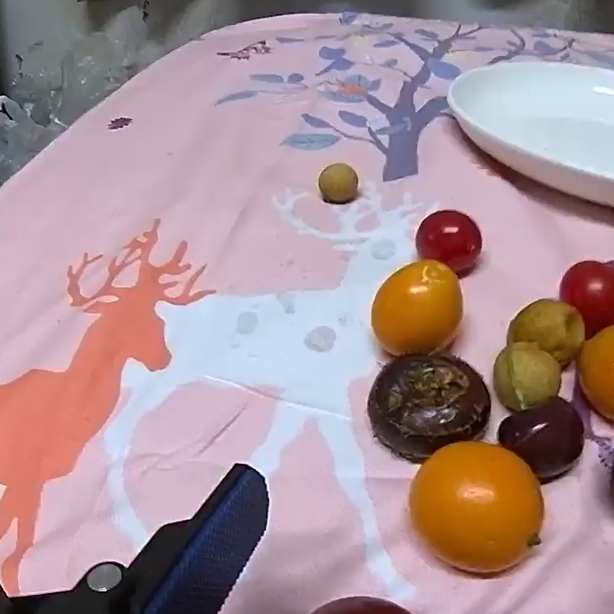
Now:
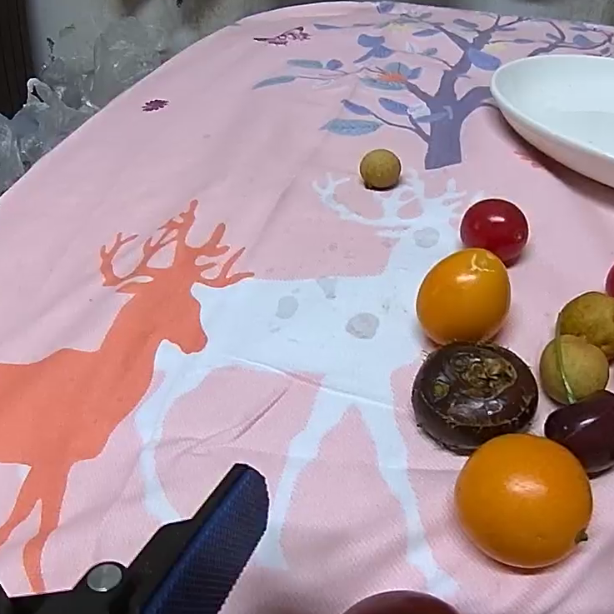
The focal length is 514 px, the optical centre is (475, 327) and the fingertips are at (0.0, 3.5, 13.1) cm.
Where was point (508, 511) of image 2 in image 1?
[459, 517]
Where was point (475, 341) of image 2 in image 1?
[428, 351]
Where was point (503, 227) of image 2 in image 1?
[457, 237]
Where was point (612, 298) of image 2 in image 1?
[565, 304]
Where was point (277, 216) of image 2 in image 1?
[237, 232]
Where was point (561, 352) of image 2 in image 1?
[512, 360]
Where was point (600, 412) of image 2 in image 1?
[550, 418]
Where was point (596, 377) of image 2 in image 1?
[548, 383]
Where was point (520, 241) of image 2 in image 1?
[474, 250]
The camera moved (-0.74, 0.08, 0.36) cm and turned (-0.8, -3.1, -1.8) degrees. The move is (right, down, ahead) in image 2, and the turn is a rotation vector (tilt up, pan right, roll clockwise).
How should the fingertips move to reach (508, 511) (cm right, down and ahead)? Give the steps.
Same point in image 1: (459, 517)
Lens distortion: too large to triangulate
Estimated depth: about 12.6 cm
Right of the camera: about 0.9 cm
Down from the camera: about 4.7 cm
From the fingertips = (right, down, depth) - fingertips = (0.9, 4.7, 12.6) - (0.0, 3.5, 13.1) = (0.9, 1.2, -0.5) cm
Would the fingertips close on that exact spot? maybe
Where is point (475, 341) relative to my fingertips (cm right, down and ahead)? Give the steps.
Same point in image 1: (428, 351)
Lens distortion: small
With the camera's turn undone = (428, 351) rotated by (0.8, 3.1, 1.8) degrees = (455, 343)
Parallax in x = 455 - 475 = -20 px
Pixels from centre = 455 - 475 = -20 px
Depth = (focal length * move right - pixels from centre * move ahead) / parallax = (514 * (-0.74) - (-20) * 0.36) / (-20) = (-380.36 - (-7.2)) / (-20) = -373.16 / (-20) = 18.7 cm
Right of the camera = (x - centre x) * depth / focal length = (475 - 475) * 18.7 / 514 = 0.0 cm
Down from the camera = (y - centre y) * depth / focal length = (341 - 327) * 18.7 / 514 = 0.5 cm
From the fingertips = (right, down, depth) - fingertips = (0.0, 0.5, 18.7) - (0.0, 3.5, 13.1) = (0.0, -3.0, 5.6) cm
Would the fingertips close on that exact spot? no
